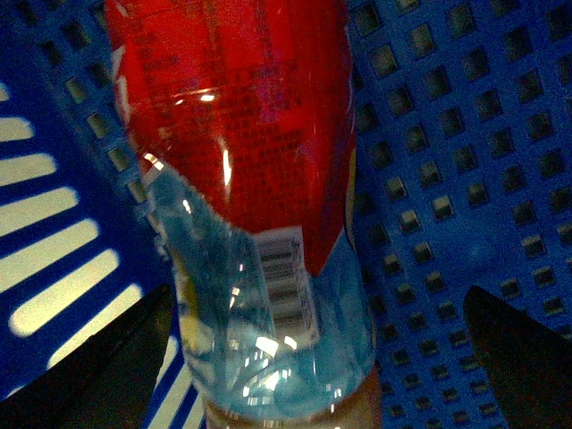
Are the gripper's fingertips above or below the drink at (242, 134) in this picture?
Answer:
below
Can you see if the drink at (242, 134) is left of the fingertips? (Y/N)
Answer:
Y
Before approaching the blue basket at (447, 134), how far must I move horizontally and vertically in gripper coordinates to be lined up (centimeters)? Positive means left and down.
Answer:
-4.8, -3.4
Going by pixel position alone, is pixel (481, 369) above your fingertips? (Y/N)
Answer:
N
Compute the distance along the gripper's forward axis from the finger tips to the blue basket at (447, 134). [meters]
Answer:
0.045
